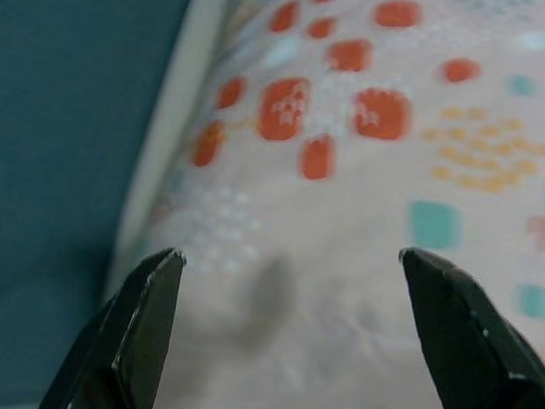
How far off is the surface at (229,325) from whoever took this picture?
19.1 cm
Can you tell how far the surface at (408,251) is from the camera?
10.9 cm
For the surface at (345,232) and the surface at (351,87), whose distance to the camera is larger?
the surface at (351,87)
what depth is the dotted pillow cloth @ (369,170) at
19.8 cm
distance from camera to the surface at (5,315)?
26.8 cm
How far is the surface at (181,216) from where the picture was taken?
20.5 cm
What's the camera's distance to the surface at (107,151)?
35.5 cm
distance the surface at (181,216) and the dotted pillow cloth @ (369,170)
10.4 cm
